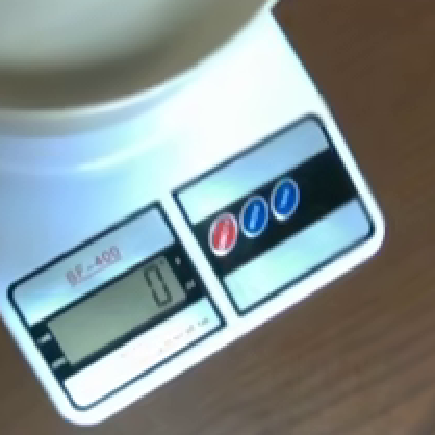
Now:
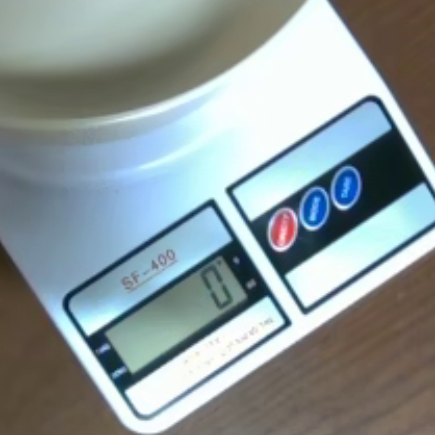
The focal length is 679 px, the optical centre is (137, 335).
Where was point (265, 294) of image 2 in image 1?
[203, 295]
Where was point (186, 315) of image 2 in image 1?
[127, 311]
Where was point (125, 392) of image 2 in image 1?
[64, 382]
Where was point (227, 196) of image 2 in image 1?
[172, 199]
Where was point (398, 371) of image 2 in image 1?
[325, 376]
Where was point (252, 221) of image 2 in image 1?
[195, 225]
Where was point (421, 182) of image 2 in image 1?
[354, 198]
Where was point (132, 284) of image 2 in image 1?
[75, 277]
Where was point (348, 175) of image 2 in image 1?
[287, 187]
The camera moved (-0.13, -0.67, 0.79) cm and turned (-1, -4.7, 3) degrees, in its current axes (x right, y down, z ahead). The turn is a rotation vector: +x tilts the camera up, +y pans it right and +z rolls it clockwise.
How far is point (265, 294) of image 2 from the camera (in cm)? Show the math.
Same point in image 1: (203, 295)
Lens distortion: small
Corrected for the turn = (203, 295) rotated by (1, 4.7, -3) degrees = (257, 278)
Disparity in y = 278 − 294 = -16 px
Pixels from centre = 278 − 335 = -57 px
Depth = (focal length × move down − pixels from centre × move ahead) ÷ disparity = (679 × (-0.67) − (-57) × 0.79) ÷ (-16) = (-454.93 − (-45.03)) ÷ (-16) = -409.9 ÷ (-16) = 25.6 cm
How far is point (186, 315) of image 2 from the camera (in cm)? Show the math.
Same point in image 1: (127, 311)
Lens distortion: small
Corrected for the turn = (127, 311) rotated by (1, 4.7, -3) degrees = (181, 298)
Disparity in y = 298 − 315 = -17 px
Pixels from centre = 298 − 335 = -37 px
Depth = (focal length × move down − pixels from centre × move ahead) ÷ disparity = (679 × (-0.67) − (-37) × 0.79) ÷ (-17) = (-454.93 − (-29.23)) ÷ (-17) = -425.7 ÷ (-17) = 25.0 cm
